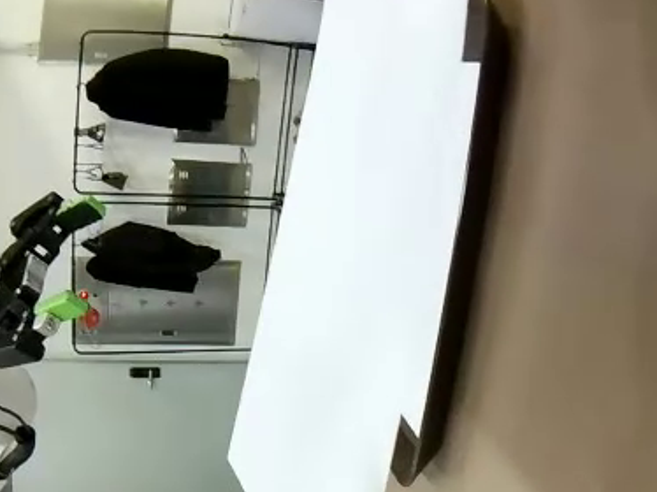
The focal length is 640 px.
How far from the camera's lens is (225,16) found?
3799 millimetres

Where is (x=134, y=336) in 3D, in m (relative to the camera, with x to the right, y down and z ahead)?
(-1.357, 0.615, 4.254)

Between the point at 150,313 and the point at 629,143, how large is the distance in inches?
165.93

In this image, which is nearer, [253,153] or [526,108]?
[526,108]

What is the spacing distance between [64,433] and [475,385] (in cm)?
446.3

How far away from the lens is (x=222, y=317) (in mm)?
4409

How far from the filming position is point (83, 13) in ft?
11.746

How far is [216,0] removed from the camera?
12.385 ft

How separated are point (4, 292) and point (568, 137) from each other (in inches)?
16.74

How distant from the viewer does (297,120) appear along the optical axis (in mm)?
4135

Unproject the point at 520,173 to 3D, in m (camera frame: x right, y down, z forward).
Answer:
(0.127, -0.050, 0.406)

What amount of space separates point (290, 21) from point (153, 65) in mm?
875

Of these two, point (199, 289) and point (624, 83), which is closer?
point (624, 83)

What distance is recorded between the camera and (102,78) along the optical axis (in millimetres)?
3450

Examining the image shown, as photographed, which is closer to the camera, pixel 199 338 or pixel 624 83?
pixel 624 83

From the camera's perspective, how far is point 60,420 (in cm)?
419.9

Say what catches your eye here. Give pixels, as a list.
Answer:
- sheet (357, 331)

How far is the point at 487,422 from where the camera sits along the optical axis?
1.403 feet
